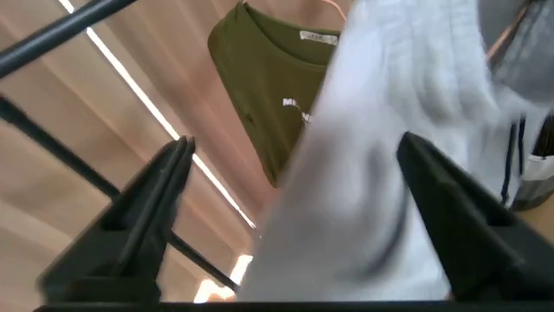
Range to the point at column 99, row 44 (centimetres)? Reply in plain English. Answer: The camera is 52.2 cm from the point at column 99, row 44.
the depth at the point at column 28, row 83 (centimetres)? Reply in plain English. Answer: That's 50.7 cm.
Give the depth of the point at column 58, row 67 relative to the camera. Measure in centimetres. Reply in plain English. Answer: Approximately 51.0 cm.
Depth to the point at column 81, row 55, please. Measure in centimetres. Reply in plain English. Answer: 51.6 cm or so.
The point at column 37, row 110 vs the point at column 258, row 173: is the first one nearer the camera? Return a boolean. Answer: True
